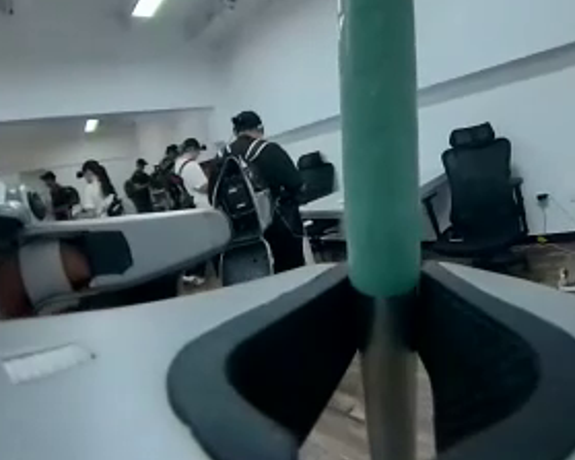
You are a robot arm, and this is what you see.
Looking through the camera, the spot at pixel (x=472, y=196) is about 1.94 metres away.
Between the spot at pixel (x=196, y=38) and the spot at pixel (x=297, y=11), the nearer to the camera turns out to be the spot at pixel (x=297, y=11).
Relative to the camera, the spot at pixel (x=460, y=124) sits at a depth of 2.13 metres.
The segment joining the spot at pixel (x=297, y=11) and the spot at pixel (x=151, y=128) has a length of 3.21 metres.
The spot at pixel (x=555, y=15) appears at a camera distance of 1.19 metres.
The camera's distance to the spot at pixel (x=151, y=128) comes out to 5.03 metres.
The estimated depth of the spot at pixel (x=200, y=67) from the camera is 4.33 metres.
